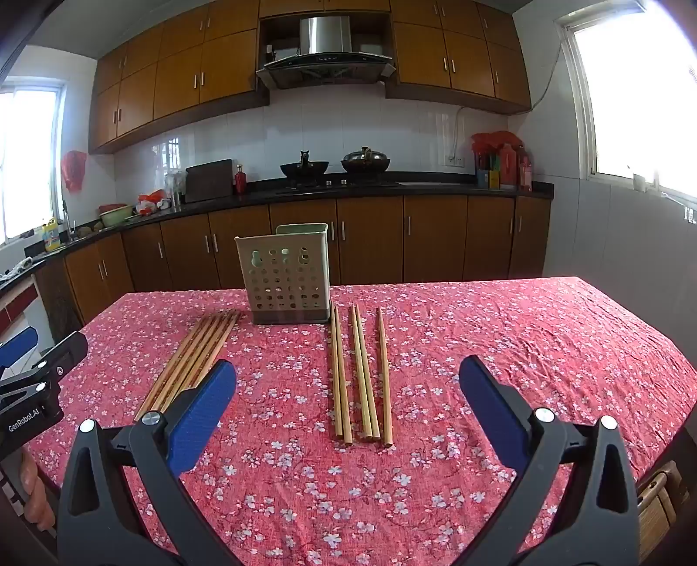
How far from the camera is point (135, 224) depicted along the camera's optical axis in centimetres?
137.0

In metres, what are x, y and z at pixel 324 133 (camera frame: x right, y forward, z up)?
(-0.175, 1.789, 1.122)

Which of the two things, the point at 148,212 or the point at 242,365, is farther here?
the point at 148,212

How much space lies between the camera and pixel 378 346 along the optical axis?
356mm

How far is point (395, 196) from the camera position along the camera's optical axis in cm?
145.6

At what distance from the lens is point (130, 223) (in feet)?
4.602

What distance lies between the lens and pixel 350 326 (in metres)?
0.406

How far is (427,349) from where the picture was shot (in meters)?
0.340

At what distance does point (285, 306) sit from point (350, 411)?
0.208 meters

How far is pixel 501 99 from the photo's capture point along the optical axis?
1.396 metres

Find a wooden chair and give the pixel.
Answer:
(658,505)

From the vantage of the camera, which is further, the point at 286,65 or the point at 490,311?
the point at 286,65

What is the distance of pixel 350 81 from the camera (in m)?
1.598

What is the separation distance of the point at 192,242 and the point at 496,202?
193.3 centimetres

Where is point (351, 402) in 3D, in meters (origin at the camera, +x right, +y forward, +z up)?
(0.003, 0.262, -0.124)

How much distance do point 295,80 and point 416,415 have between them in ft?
6.710

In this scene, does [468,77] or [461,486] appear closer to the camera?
[461,486]

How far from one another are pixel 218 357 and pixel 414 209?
1.388 metres
